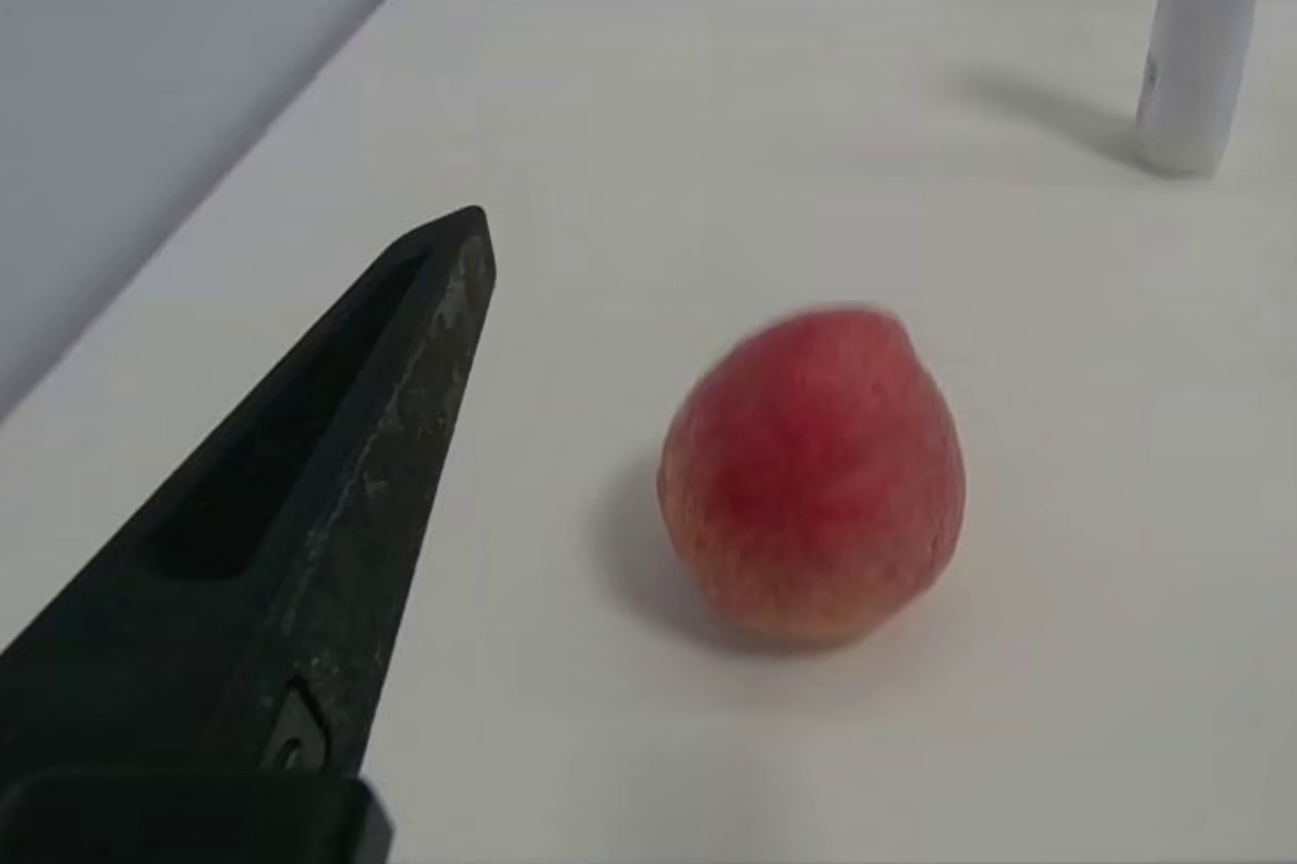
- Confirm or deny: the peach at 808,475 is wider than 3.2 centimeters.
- yes
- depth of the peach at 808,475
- Depth: 24.0 centimeters.
